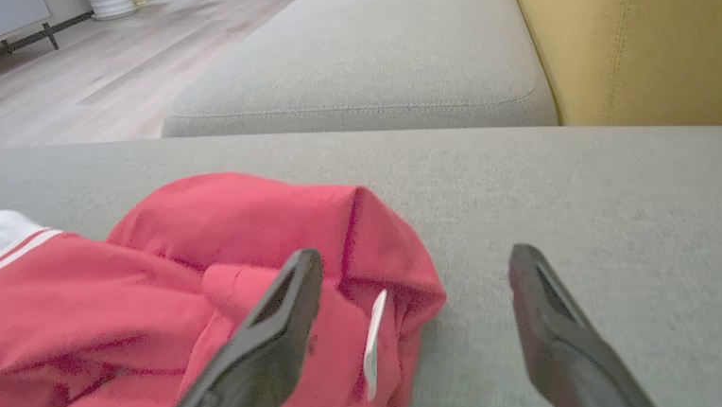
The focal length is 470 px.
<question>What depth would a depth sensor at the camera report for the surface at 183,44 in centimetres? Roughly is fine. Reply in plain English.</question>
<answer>244 cm.</answer>
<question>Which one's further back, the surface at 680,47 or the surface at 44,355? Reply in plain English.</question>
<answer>The surface at 680,47 lies farther out.</answer>
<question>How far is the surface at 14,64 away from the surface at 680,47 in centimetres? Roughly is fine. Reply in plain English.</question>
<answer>approx 307 cm</answer>
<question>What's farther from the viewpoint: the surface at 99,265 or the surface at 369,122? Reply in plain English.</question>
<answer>The surface at 369,122 lies farther out.</answer>
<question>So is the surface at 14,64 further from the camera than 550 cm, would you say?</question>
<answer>no</answer>
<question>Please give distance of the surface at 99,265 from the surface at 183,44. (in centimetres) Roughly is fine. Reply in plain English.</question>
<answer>Close to 247 cm.</answer>
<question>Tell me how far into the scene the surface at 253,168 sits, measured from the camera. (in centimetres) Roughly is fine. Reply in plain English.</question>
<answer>Around 40 cm.</answer>
